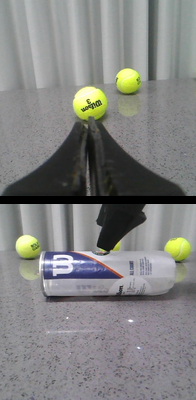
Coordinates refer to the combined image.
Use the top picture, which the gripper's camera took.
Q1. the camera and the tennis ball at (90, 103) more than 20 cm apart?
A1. Yep.

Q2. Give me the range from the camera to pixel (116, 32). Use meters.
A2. 0.635 m.

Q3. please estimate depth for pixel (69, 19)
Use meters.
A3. Depth: 0.621 m.

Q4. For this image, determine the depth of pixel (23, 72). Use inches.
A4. Estimated at 27.0 in.

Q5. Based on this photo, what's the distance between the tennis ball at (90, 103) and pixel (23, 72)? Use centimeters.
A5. Estimated: 41.0 cm.

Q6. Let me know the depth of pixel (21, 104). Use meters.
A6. Roughly 0.533 m.

